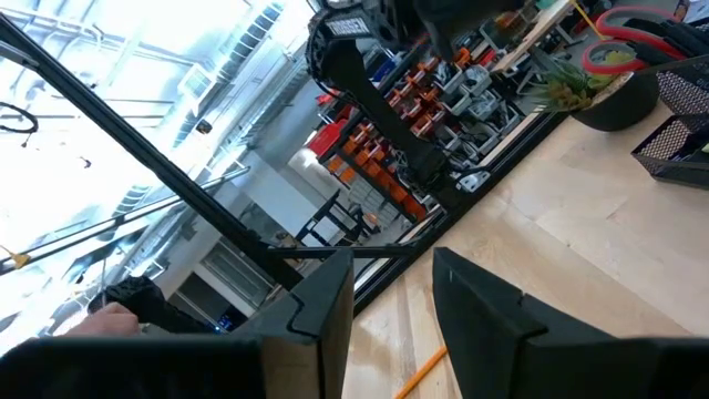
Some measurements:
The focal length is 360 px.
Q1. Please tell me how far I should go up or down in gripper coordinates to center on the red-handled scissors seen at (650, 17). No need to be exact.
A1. Up 10 cm.

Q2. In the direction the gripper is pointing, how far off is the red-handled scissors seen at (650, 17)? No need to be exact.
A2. 29 cm.

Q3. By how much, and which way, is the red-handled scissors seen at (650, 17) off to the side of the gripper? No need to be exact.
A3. Right 27 cm.

